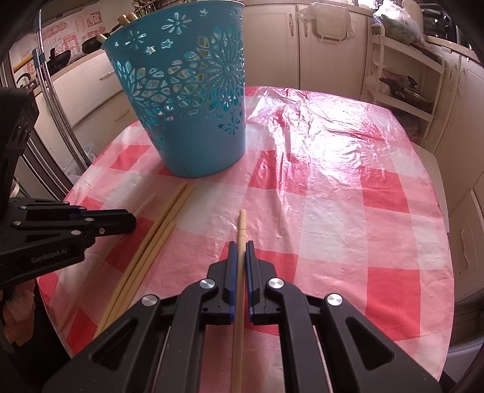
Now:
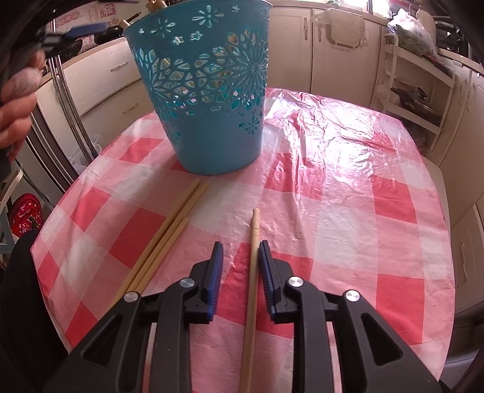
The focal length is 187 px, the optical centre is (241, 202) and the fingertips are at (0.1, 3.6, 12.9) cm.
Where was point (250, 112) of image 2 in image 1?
[228, 112]
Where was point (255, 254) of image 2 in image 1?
[242, 254]
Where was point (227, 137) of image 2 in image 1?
[207, 139]
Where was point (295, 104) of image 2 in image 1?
[280, 100]
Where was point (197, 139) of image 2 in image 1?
[179, 143]
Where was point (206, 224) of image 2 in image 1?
[192, 226]
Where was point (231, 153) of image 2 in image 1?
[214, 154]
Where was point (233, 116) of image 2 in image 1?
[211, 118]
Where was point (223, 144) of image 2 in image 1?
[204, 147]
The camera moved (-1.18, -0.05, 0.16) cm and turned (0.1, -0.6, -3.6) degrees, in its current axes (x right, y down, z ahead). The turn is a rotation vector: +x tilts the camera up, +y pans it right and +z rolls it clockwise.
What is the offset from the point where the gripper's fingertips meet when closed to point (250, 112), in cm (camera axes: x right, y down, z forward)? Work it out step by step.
Same point in image 1: (228, 112)
Lens distortion: too large to triangulate
Estimated depth ≈ 14.3 cm
Right of the camera ≈ 0.7 cm
Down from the camera ≈ -7.5 cm
From the fingertips = (right, down, depth) - fingertips = (0.7, -7.5, 14.3) - (0.1, 3.6, 12.9) = (0.6, -11.1, 1.4) cm
Would the fingertips close on that exact spot? no
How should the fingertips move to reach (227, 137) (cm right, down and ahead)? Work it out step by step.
Same point in image 1: (207, 139)
Lens distortion: small
Without the rotation = (207, 139) rotated by (-0.1, 0.6, 3.6) degrees = (213, 138)
Shift in x = 213 - 227 = -14 px
Pixels from centre = 213 - 241 = -28 px
Depth = (focal length × move right - pixels from centre × move ahead) / shift = (187 × (-1.18) - (-28) × 0.16) / (-14) = (-220.66 - (-4.48)) / (-14) = -216.18 / (-14) = 15.4 cm
Right of the camera ≈ -1.3 cm
Down from the camera ≈ -5.7 cm
From the fingertips = (right, down, depth) - fingertips = (-1.3, -5.7, 15.4) - (0.1, 3.6, 12.9) = (-1.4, -9.3, 2.5) cm
Would the fingertips close on that exact spot? no
